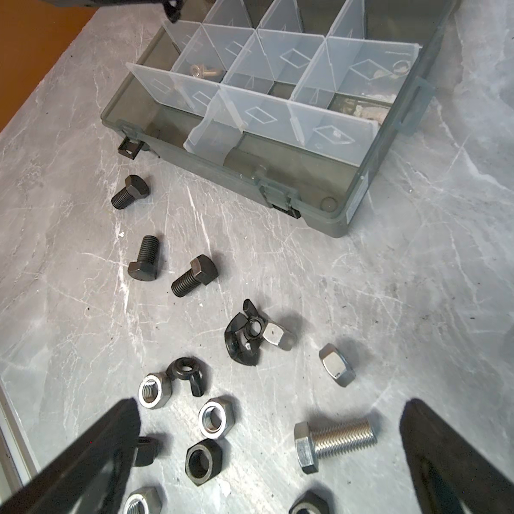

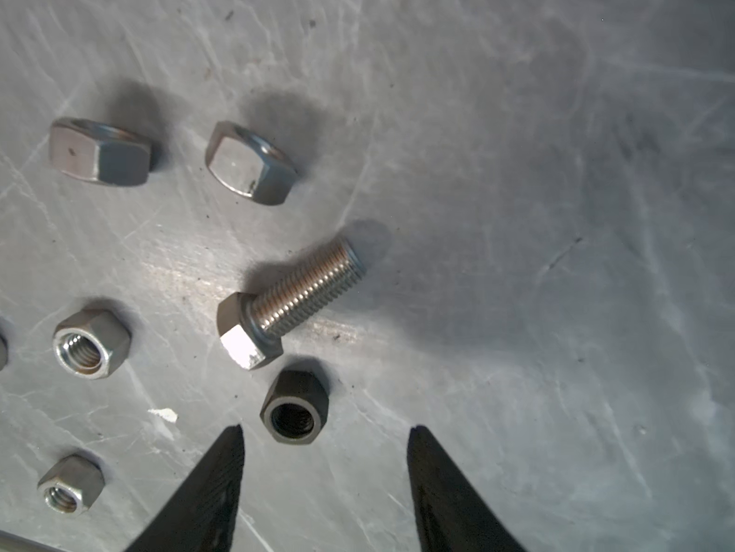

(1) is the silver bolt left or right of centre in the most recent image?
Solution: Left
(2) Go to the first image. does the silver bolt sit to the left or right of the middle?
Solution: Right
